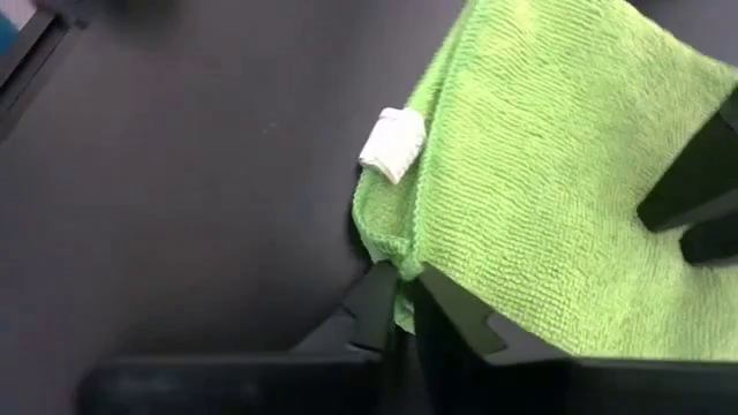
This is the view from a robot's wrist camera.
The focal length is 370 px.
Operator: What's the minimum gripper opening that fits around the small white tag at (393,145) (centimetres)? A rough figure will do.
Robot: about 2 cm
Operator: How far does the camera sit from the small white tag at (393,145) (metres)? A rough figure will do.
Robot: about 0.13 m
